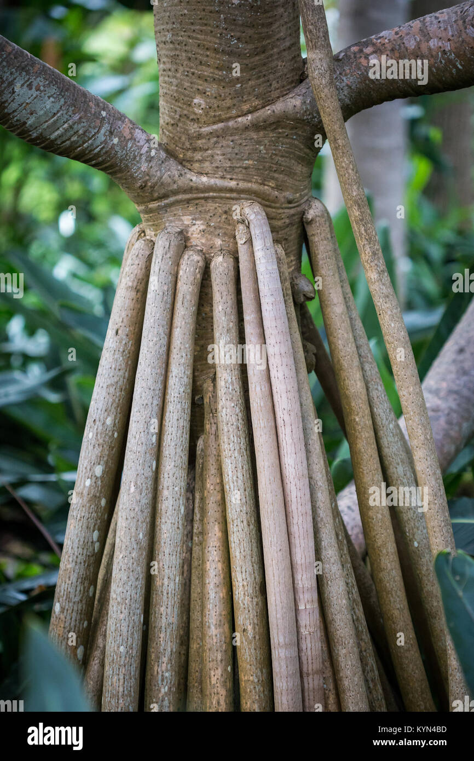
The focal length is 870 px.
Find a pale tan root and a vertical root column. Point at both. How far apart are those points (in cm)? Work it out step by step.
Pale tan root: at (270, 493), depth ≈ 145.0 cm
Vertical root column: at (290, 456), depth ≈ 146.7 cm
Offset across the image ≈ 6.7 cm
Depth offset = 146.7 − 145.0 = 1.7 cm
Total distance = √(offset across the image² + depth offset²) = √(6.7² + 1.7²) = 6.9 cm
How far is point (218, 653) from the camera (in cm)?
146.2
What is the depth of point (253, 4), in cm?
145.6
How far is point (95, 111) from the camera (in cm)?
144.0
